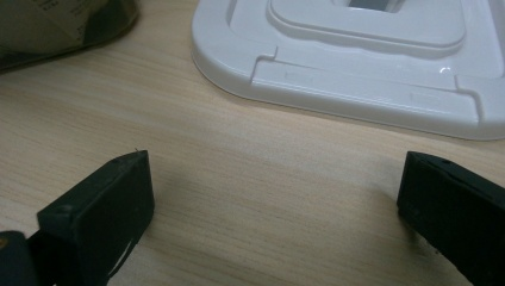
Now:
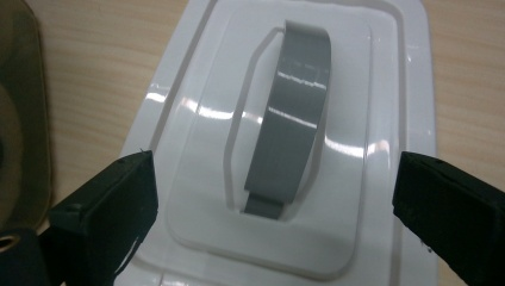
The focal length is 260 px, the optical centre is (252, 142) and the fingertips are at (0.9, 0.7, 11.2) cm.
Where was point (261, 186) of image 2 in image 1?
out of view
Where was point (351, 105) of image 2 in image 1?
out of view
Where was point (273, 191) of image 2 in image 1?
out of view
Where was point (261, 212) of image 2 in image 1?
[367, 6]
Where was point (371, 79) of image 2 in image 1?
out of view
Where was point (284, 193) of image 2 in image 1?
out of view
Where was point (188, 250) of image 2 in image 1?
[296, 40]
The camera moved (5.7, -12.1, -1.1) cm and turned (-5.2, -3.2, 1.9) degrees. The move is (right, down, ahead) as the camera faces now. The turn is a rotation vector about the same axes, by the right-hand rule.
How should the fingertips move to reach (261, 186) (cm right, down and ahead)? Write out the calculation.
Same point in image 1: out of view, so can't triangulate
Depth ≈ 12.4 cm
Right of the camera = (x - centre x) * depth / focal length = (261 - 252) * 12.4 / 260 = 0.4 cm
Down from the camera = (y - centre y) * depth / focal length = (186 - 142) * 12.4 / 260 = 2.1 cm
Offset = (right, down, depth) - fingertips = (0.4, 2.1, 12.4) - (0.9, 0.7, 11.2) = (-0.5, 1.4, 1.2) cm
Would the fingertips close on that exact spot? maybe
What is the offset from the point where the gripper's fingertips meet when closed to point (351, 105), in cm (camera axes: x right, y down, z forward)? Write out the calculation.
Same point in image 1: out of view, so can't triangulate
Depth ≈ 16.3 cm
Right of the camera = (x - centre x) * depth / focal length = (351 - 252) * 16.3 / 260 = 6.2 cm
Down from the camera = (y - centre y) * depth / focal length = (105 - 142) * 16.3 / 260 = -2.3 cm
Offset = (right, down, depth) - fingertips = (6.2, -2.3, 16.3) - (0.9, 0.7, 11.2) = (5.3, -3.0, 5.1) cm
Would the fingertips close on that exact spot? no
